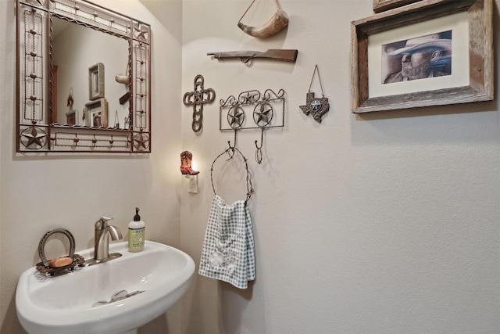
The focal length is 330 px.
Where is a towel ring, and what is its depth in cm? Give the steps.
Position in the image: (245, 167)
Endpoints: (222, 152), (251, 196)
Span in the image = √((251 − 222)² + (196 − 152)²) = 53 px
Physical span ≈ 22.5 cm
Distance from the camera = focal length × physical span / span in the image = 330 × 22.5 / 53 = 140.1 cm
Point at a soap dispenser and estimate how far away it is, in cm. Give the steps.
Position in the image: (136, 233)
Endpoints: (135, 251), (137, 207)
Span in the image = √((137 − 135)² + (251 − 207)²) = 44 px
Physical span ≈ 18.9 cm
Distance from the camera = focal length × physical span / span in the image = 330 × 18.9 / 44 = 141.7 cm
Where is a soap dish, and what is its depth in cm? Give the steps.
Position in the image: (58, 261)
Endpoints: (48, 276), (70, 232)
Span in the image = √((70 − 48)² + (276 − 232)²) = 49 px
Physical span ≈ 17.8 cm
Distance from the camera = focal length × physical span / span in the image = 330 × 17.8 / 49 = 119.9 cm
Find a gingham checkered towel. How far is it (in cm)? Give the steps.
Position in the image: (229, 244)
Endpoints: (221, 198), (230, 283)
Span in the image = √((230 − 221)² + (283 − 198)²) = 85 px
Physical span ≈ 36.5 cm
Distance from the camera = focal length × physical span / span in the image = 330 × 36.5 / 85 = 141.7 cm
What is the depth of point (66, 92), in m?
1.29
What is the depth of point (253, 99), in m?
1.41
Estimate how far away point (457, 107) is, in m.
0.99
